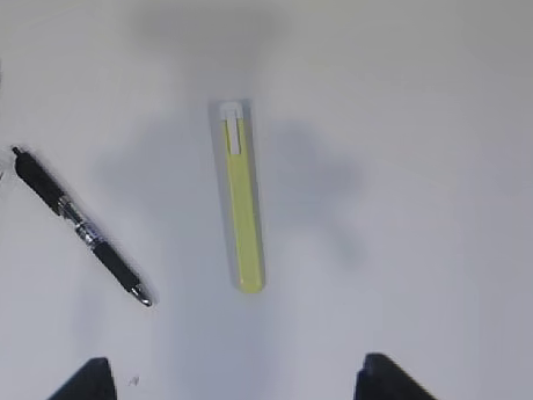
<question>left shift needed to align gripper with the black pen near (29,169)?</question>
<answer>yes</answer>
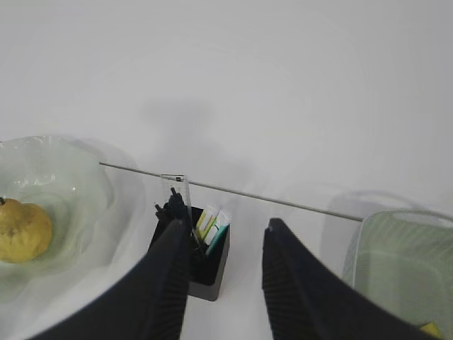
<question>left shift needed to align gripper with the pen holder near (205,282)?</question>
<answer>yes</answer>
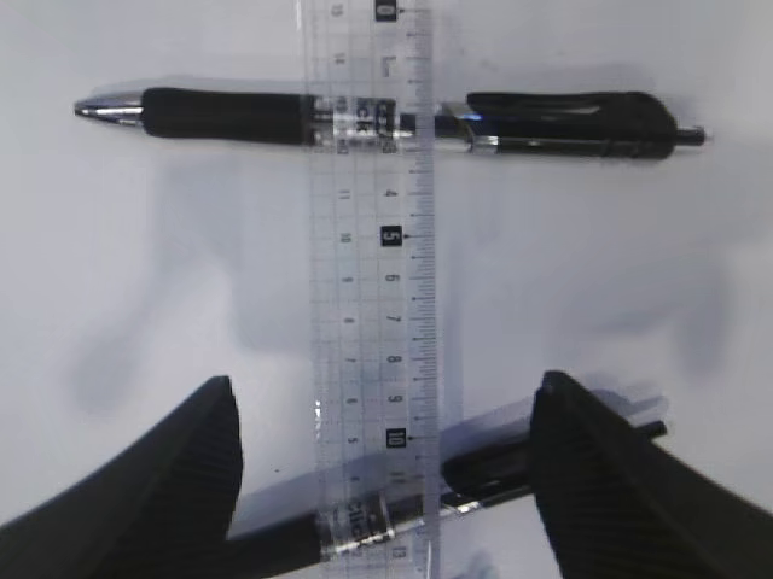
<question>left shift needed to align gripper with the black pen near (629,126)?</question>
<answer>no</answer>
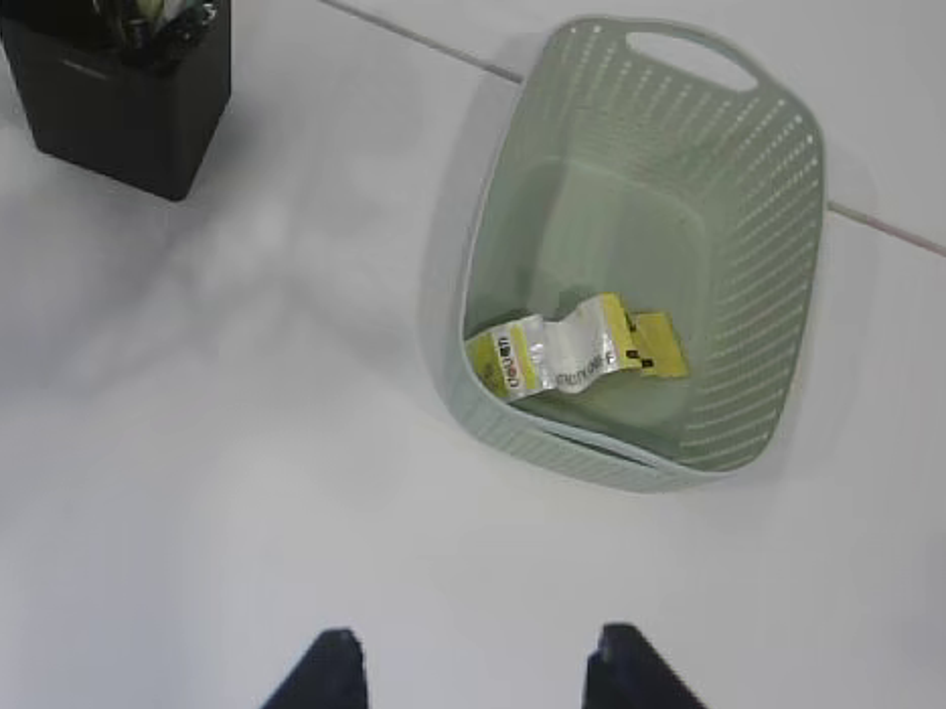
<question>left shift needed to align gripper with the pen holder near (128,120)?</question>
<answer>yes</answer>
